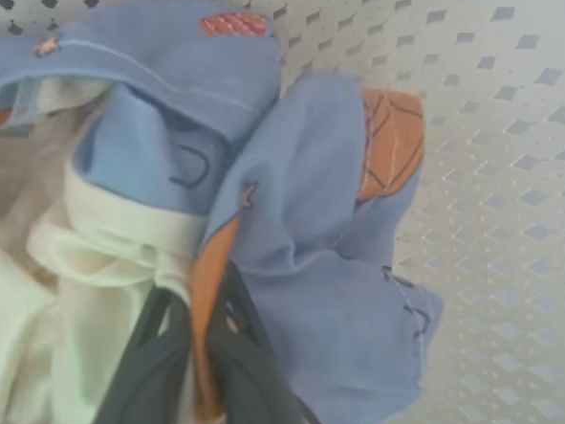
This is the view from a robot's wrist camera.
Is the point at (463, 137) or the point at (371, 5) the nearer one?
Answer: The point at (371, 5)
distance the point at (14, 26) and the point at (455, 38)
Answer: 12.9 centimeters
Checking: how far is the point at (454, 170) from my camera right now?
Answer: 17.4 centimeters
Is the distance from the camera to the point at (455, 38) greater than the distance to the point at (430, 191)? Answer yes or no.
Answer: No
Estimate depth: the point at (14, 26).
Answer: 11.8 centimeters
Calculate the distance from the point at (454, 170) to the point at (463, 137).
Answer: 1.4 centimeters
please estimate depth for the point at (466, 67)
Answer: 15.1 centimeters
